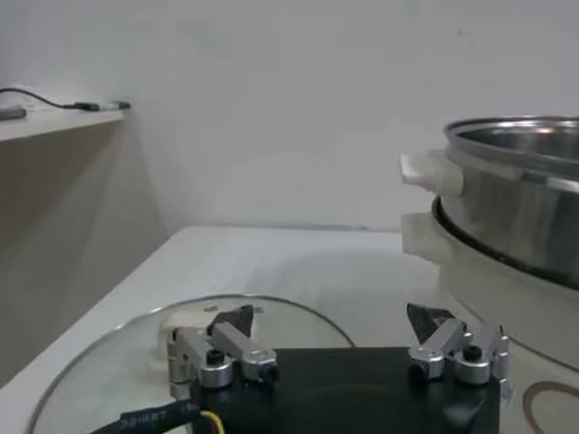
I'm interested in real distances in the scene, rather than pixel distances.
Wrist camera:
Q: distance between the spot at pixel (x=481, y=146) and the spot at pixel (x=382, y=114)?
0.389 m
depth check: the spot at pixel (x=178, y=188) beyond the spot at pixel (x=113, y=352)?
yes
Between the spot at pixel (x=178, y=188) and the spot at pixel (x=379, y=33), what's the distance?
0.429 m
